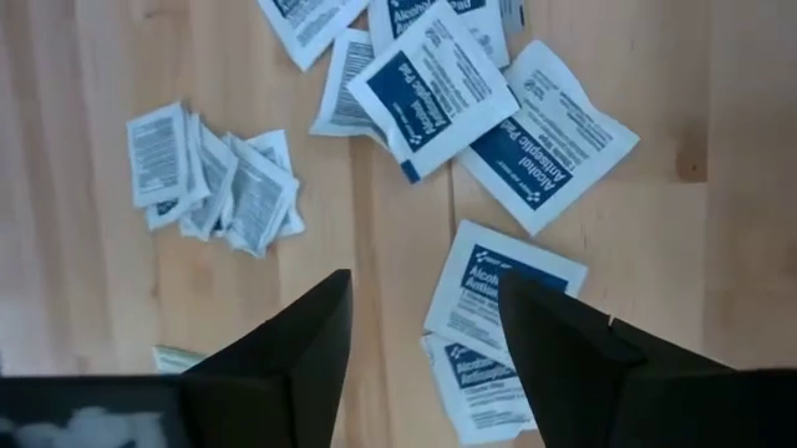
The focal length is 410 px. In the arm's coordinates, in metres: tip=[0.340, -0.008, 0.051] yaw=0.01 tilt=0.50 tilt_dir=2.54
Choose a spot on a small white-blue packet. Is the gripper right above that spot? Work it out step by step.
Small white-blue packet: pixel (488, 254)
Going straight down, the gripper lands at: (480, 259)
Gap right in the picture ≈ 0.003 m
Gap up in the picture ≈ 0.002 m
Picture right, in the arm's axes = (cos(yaw), sin(yaw)) = (cos(0.01), sin(0.01)) = (1.000, 0.010)
Picture up, in the arm's axes = (-sin(yaw), cos(yaw)) = (-0.010, 1.000)
Move = gap right × picture right + gap up × picture up = 0.003 × (1.000, 0.010) + 0.002 × (-0.010, 1.000) = (0.003, 0.002) m
Target = tip + move = (0.340, -0.008) + (0.003, 0.002) = (0.343, -0.006) m
Distance to move = √(0.003² + 0.002²) = 0.004 m
Lined up (within 0.02 m)? 0.004 < 0.02, so yes
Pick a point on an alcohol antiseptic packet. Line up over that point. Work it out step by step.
Alcohol antiseptic packet: pixel (480, 387)
Going straight down, the gripper lands at: (480, 259)
Gap right in the picture ≈ 0.000 m
Gap up in the picture ≈ -0.054 m
Picture right, in the arm's axes = (cos(yaw), sin(yaw)) = (cos(0.01), sin(0.01)) = (1.000, 0.010)
Picture up, in the arm's axes = (-sin(yaw), cos(yaw)) = (-0.010, 1.000)
Move = gap right × picture right + gap up × picture up = 0.000 × (1.000, 0.010) + (-0.054) × (-0.010, 1.000) = (0.001, -0.054) m
Target = tip + move = (0.340, -0.008) + (0.001, -0.054) = (0.341, -0.062) m
Distance to move = √(0.001² + (-0.054)²) = 0.054 m
Lined up already (within 0.02 m)? 0.054 ≥ 0.02, so no
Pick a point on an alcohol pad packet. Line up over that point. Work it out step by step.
Alcohol pad packet: pixel (554, 147)
Going straight down, the gripper lands at: (480, 259)
Gap right in the picture ≈ 0.025 m
Gap up in the picture ≈ 0.043 m
Picture right, in the arm's axes = (cos(yaw), sin(yaw)) = (cos(0.01), sin(0.01)) = (1.000, 0.010)
Picture up, in the arm's axes = (-sin(yaw), cos(yaw)) = (-0.010, 1.000)
Move = gap right × picture right + gap up × picture up = 0.025 × (1.000, 0.010) + 0.043 × (-0.010, 1.000) = (0.025, 0.043) m
Target = tip + move = (0.340, -0.008) + (0.025, 0.043) = (0.365, 0.035) m
Distance to move = √(0.025² + 0.043²) = 0.050 m
Lined up already (within 0.02 m)? 0.050 ≥ 0.02, so no
